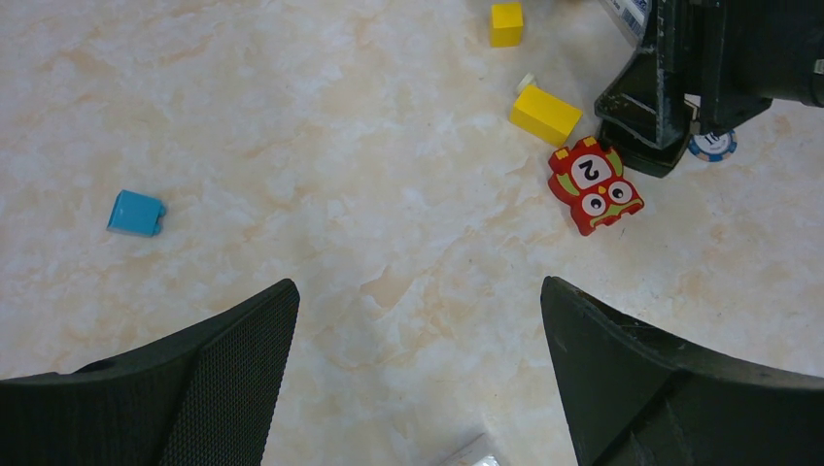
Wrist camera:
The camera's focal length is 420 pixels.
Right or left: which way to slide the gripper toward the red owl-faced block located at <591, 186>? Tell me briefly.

The red owl-faced block located at <591, 186>? right.

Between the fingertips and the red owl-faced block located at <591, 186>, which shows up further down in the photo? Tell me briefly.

The fingertips are further down in the photo.

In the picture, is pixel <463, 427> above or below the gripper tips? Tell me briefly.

In the picture, pixel <463, 427> is below the gripper tips.

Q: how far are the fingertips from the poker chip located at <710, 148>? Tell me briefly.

12.6 inches in a straight line.

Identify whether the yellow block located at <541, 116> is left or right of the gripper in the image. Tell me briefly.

Right for the yellow block located at <541, 116>.

